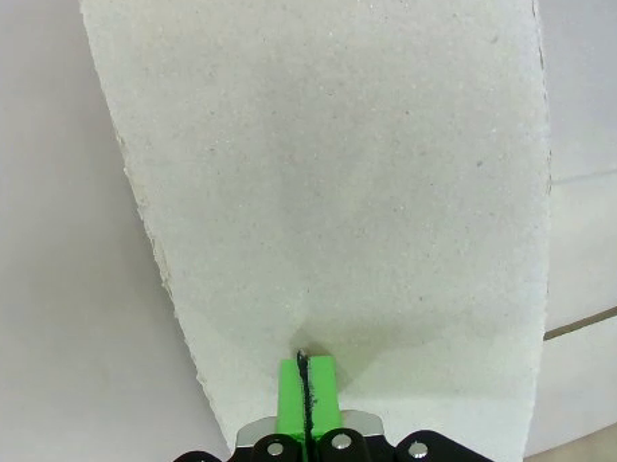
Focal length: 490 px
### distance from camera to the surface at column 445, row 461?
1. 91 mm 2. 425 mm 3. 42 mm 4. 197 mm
1. 91 mm

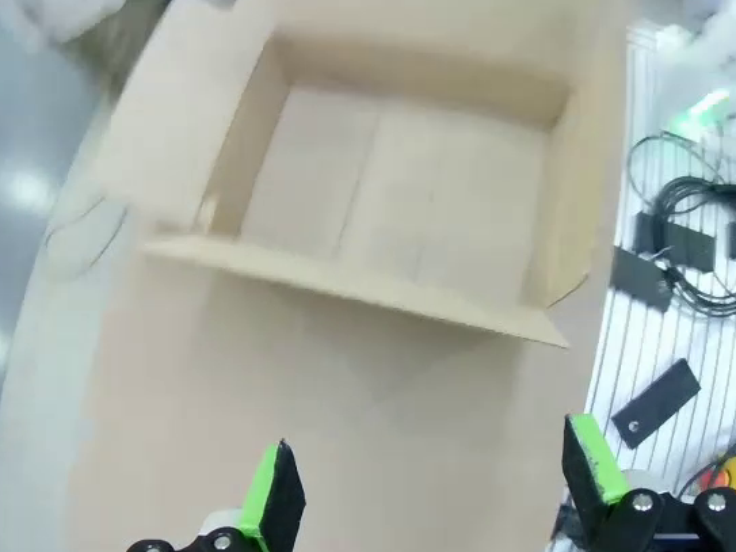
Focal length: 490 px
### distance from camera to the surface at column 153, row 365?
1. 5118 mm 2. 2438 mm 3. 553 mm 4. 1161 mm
3. 553 mm

